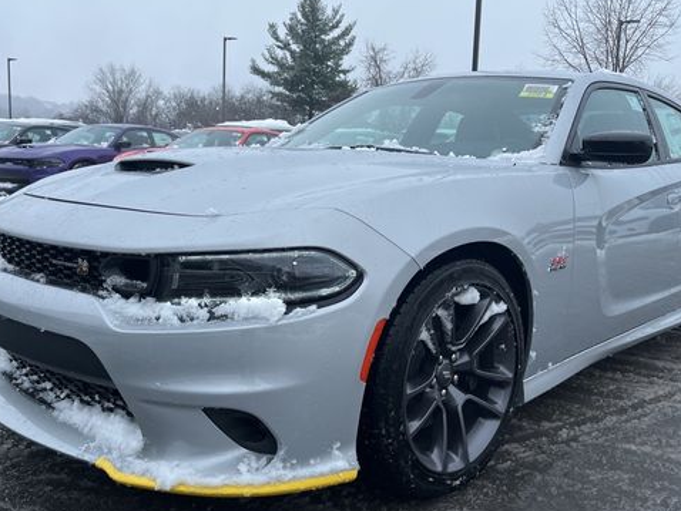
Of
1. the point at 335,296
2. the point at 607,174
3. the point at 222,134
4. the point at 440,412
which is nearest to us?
the point at 335,296

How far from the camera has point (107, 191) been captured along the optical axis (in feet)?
7.82

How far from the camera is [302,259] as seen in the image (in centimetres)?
198

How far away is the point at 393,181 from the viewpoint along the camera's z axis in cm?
233

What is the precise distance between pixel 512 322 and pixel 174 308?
120 centimetres

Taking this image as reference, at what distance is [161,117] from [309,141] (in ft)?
231

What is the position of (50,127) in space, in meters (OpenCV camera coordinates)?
(-6.09, -2.70, 15.46)

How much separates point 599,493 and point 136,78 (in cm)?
7688

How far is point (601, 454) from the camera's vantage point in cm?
279

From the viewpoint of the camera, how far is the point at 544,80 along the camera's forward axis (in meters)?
3.39

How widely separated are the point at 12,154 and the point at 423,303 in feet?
36.5

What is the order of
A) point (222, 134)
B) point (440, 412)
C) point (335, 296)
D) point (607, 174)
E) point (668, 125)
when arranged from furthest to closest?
point (222, 134) → point (668, 125) → point (607, 174) → point (440, 412) → point (335, 296)

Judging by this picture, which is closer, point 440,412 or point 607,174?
point 440,412

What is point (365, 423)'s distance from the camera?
2.16 meters

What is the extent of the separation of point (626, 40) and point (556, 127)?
65.9ft

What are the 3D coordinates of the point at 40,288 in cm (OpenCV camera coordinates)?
(-88, 10, 216)

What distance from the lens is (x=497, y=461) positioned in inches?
106

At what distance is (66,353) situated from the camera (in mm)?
2066

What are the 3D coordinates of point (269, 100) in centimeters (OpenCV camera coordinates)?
(-457, -1008, 4744)

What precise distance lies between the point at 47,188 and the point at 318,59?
127 feet

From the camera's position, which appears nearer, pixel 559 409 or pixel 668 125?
pixel 559 409

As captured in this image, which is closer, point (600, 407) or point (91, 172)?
point (91, 172)

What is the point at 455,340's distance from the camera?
238 centimetres
